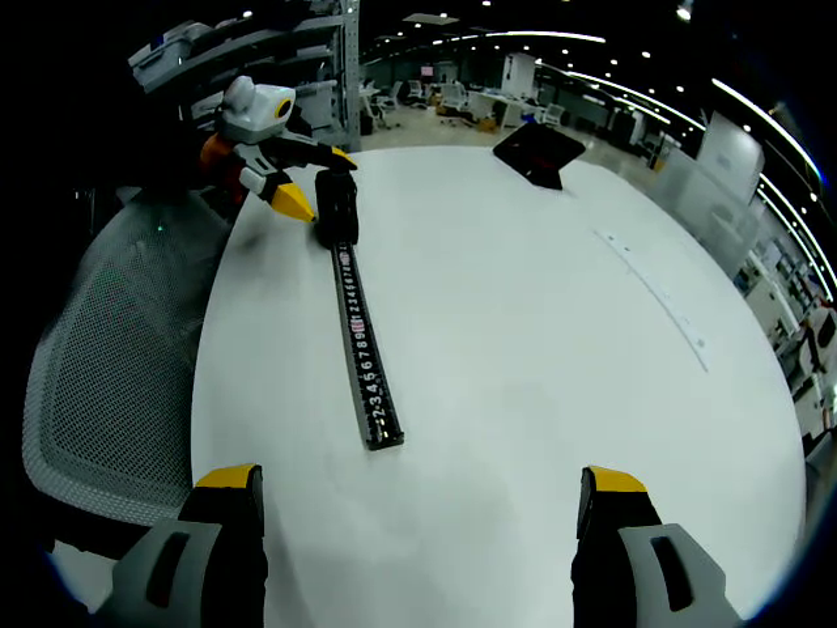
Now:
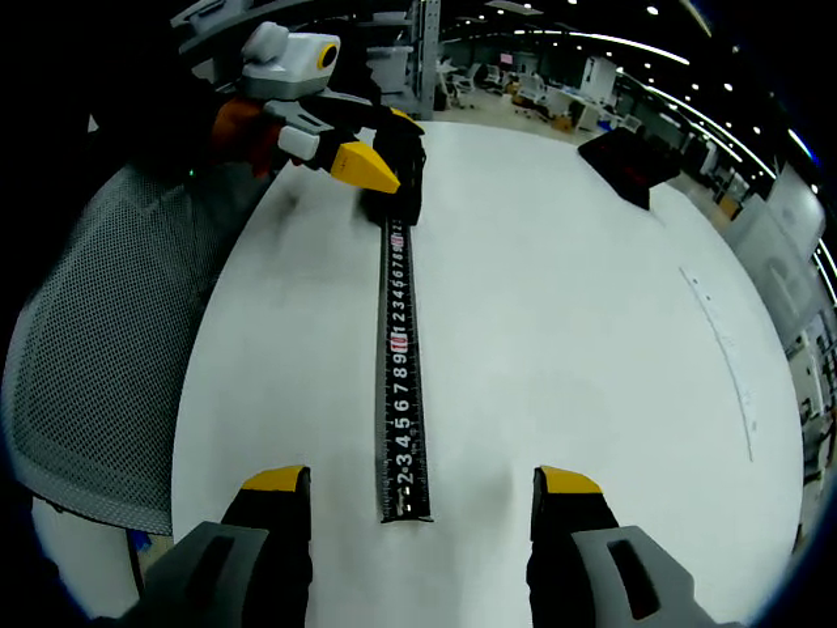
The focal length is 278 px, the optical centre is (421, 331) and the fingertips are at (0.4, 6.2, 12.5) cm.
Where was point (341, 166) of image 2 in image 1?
[278, 203]
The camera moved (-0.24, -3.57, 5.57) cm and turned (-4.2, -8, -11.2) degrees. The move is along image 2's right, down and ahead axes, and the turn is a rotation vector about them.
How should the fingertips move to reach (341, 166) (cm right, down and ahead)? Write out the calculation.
In image 1: (278, 203)
Lens distortion: too large to triangulate
Depth ~ 15.0 cm
Right of the camera ~ -5.1 cm
Down from the camera ~ -10.6 cm
From the fingertips = (right, down, depth) - fingertips = (-5.1, -10.6, 15.0) - (0.4, 6.2, 12.5) = (-5.5, -16.8, 2.5) cm
If I closed now, would that point be between the fingertips? no
